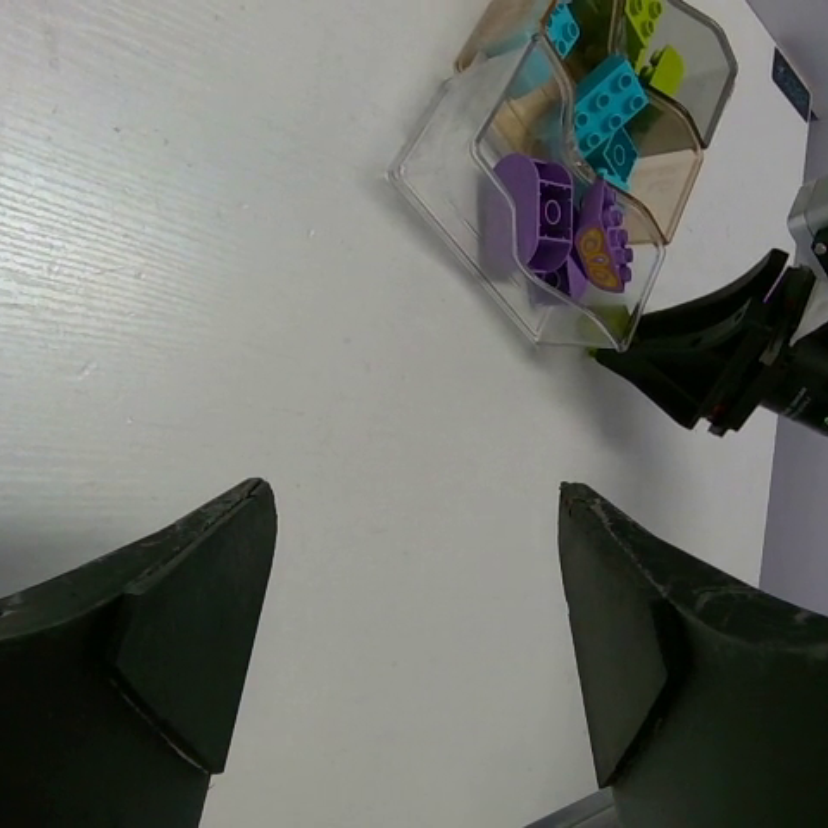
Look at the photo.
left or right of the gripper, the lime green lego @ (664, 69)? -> Right.
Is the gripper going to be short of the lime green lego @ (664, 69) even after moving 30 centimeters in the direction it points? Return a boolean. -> True
